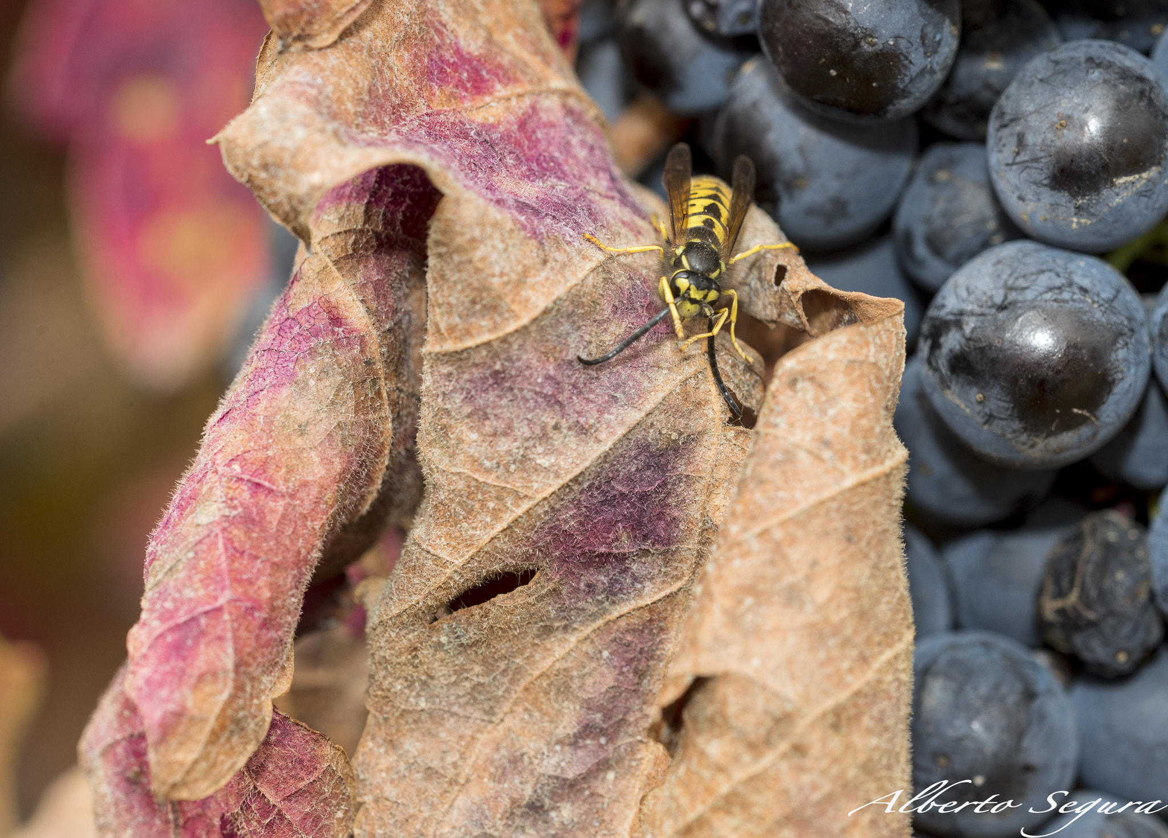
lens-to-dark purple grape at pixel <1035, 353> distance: 7 cm
